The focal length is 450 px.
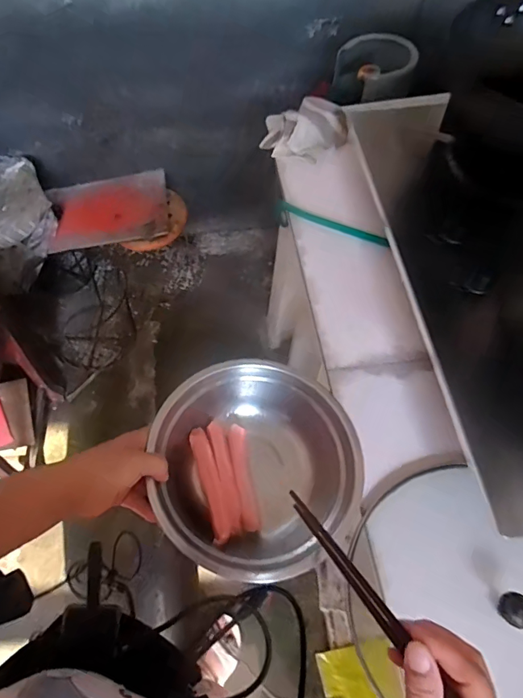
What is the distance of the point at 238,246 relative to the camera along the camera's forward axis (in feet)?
6.057

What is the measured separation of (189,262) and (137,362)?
19.07 inches

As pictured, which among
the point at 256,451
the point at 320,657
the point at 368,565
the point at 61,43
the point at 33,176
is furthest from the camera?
the point at 33,176

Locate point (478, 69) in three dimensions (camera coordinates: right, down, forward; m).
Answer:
(0.333, -0.437, 0.779)

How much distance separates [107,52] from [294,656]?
1.684m

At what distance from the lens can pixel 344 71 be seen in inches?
48.87

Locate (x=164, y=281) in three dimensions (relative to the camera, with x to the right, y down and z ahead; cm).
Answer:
(-37.9, -25.1, 168.4)

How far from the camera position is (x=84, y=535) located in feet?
3.742

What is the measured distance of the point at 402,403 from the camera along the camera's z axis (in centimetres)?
65.9

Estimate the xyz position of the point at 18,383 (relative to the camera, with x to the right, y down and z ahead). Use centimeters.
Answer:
(-72.0, 10.4, 124.1)

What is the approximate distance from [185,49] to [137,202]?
0.459 meters

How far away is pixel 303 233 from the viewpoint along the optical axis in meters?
0.865

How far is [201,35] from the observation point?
1292 millimetres

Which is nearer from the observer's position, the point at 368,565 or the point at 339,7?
the point at 368,565

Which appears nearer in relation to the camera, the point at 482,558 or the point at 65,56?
the point at 482,558

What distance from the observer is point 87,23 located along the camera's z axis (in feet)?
3.833

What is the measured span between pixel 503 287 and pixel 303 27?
3.209 ft

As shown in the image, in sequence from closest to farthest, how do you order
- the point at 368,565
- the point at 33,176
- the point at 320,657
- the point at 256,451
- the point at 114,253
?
the point at 256,451, the point at 368,565, the point at 320,657, the point at 33,176, the point at 114,253

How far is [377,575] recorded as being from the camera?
56.7 centimetres

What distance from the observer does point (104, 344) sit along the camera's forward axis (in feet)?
5.030

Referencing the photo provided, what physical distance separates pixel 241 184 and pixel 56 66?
28.52 inches

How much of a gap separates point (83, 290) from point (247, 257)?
0.649 meters
